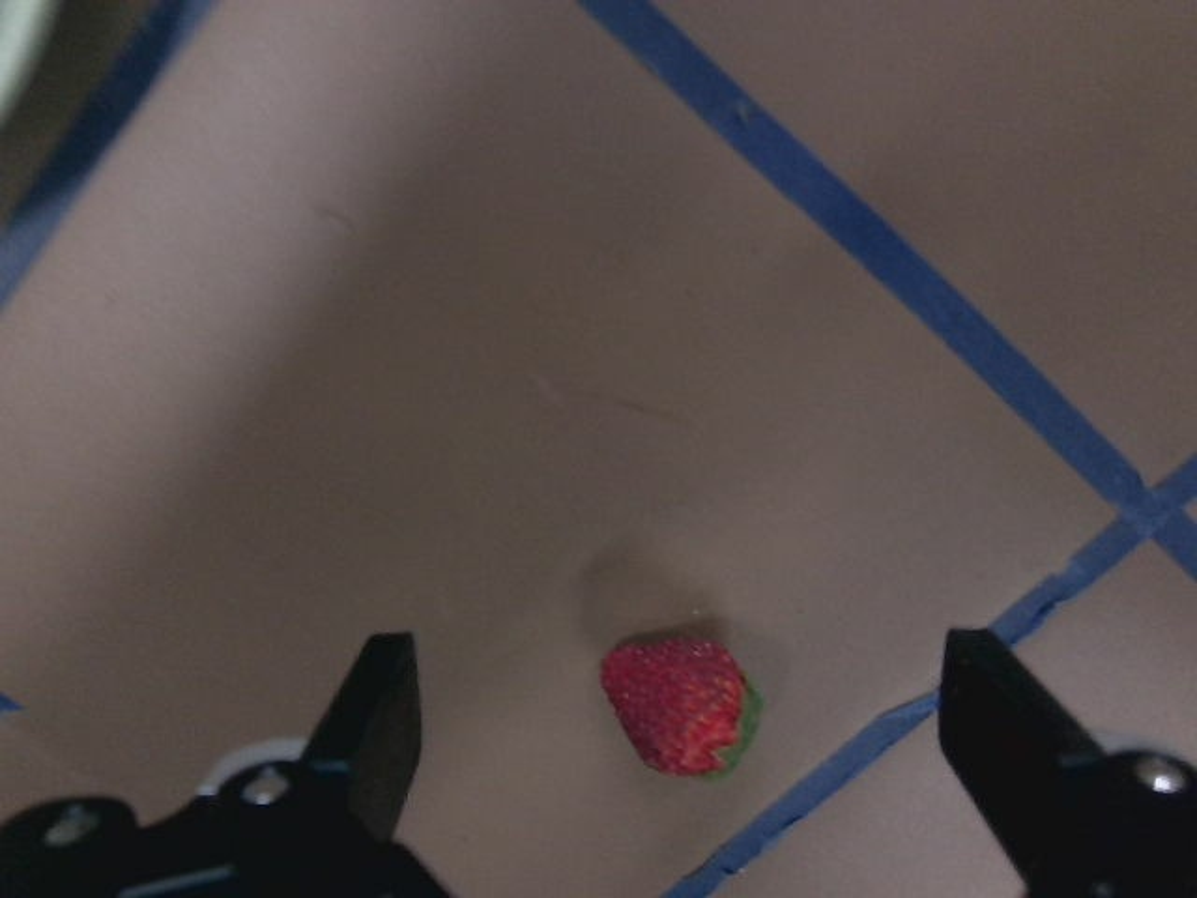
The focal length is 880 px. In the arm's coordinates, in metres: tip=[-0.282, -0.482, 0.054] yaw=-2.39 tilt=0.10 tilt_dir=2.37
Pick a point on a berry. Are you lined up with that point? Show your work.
Berry: pixel (685, 704)
Going straight down, the gripper lands at: (664, 538)
Gap right in the image ≈ 0.003 m
Gap up in the image ≈ -0.030 m
Image right, in the arm's axes = (cos(yaw), sin(yaw)) = (cos(-2.39), sin(-2.39)) = (-0.731, -0.683)
Image up, in the arm's axes = (-sin(yaw), cos(yaw)) = (0.683, -0.731)
Move = gap right × image right + gap up × image up = 0.003 × (-0.731, -0.683) + (-0.030) × (0.683, -0.731) = (-0.023, 0.020) m
Goal = tip + move = (-0.282, -0.482) + (-0.023, 0.020) = (-0.305, -0.462) m
Distance to move = √((-0.023)² + 0.020²) = 0.030 m
Lined up (within 0.02 m)? 0.030 ≥ 0.02, so no
